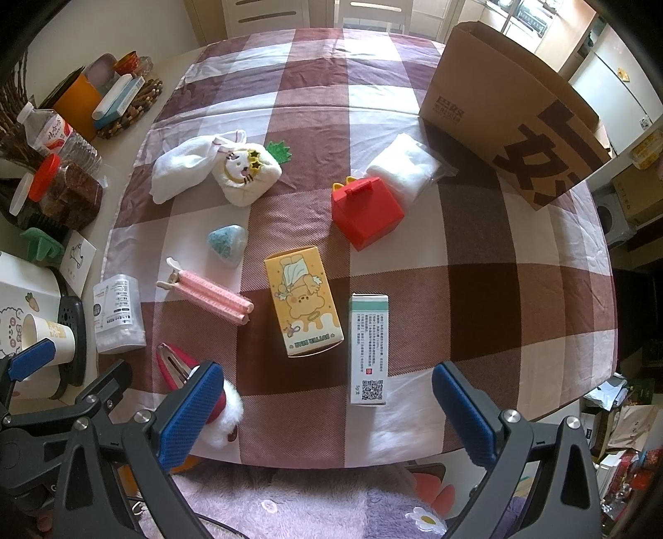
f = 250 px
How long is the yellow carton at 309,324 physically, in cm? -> 8.0 centimeters
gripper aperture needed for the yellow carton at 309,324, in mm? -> 43 millimeters
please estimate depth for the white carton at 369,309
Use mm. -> 197 millimeters
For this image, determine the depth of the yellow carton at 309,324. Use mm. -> 185 millimeters
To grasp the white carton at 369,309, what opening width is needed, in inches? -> 1.2 inches
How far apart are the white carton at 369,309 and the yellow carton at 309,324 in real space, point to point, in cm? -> 4.9 centimeters
